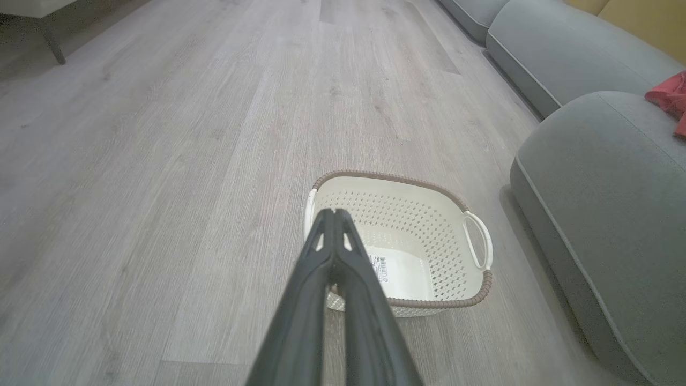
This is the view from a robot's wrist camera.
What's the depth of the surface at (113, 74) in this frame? About 31.2 in
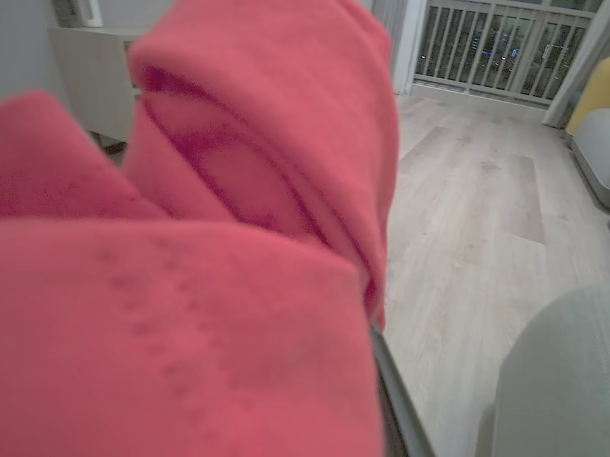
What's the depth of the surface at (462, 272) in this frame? About 38.7 in
